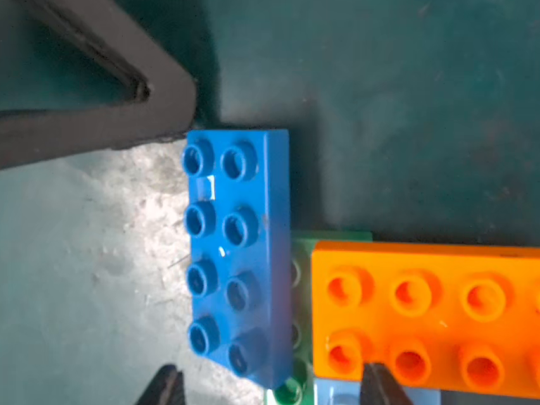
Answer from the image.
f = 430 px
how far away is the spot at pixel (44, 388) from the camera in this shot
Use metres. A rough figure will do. 0.16 metres.
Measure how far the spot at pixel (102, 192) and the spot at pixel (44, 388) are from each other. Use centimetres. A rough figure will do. 7 centimetres.
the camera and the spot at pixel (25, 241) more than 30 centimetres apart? Nope.
